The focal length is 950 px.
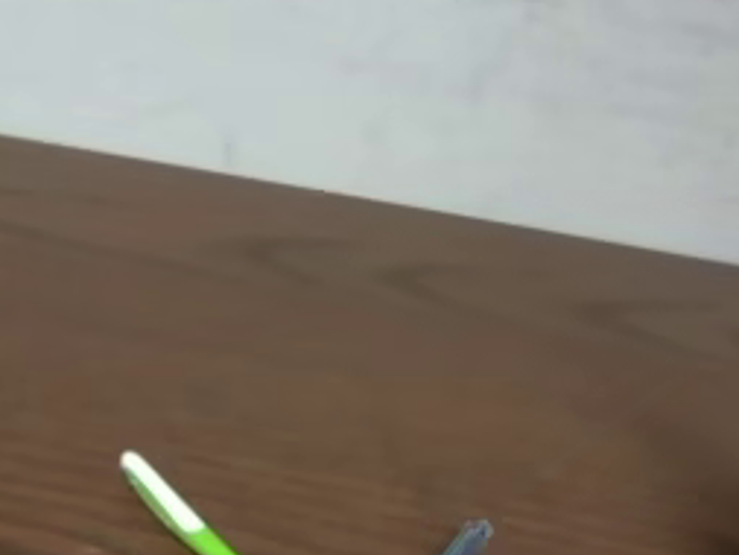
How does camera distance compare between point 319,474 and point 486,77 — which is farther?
point 486,77

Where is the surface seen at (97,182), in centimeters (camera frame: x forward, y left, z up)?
(57.6, 16.6, 5.7)

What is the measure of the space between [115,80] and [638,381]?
36.0 centimetres

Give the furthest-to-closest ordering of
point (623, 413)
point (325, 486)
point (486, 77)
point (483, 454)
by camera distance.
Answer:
point (486, 77), point (623, 413), point (483, 454), point (325, 486)

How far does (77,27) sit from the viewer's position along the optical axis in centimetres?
57.9

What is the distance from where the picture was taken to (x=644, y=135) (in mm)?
605

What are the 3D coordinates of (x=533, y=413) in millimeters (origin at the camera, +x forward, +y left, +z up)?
(447, -76, -64)

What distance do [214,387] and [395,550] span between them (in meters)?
0.12

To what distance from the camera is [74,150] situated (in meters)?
0.61

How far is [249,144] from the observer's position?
61.2cm

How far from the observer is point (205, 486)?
359 millimetres

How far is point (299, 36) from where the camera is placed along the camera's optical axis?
1.904 feet

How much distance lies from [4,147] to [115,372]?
0.814ft

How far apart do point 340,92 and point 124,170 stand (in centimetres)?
14.4

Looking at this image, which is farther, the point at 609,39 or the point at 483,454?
the point at 609,39

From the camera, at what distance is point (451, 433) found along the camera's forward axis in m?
0.42

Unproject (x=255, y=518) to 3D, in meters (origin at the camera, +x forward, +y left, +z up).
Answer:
(0.349, 0.043, -0.090)

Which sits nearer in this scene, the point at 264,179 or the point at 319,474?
the point at 319,474

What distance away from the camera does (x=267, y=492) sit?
0.36 meters

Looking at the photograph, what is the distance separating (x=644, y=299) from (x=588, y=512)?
0.709 feet

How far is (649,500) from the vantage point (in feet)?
1.33

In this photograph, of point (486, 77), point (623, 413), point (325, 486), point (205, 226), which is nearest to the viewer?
point (325, 486)

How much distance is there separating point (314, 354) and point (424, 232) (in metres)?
0.17
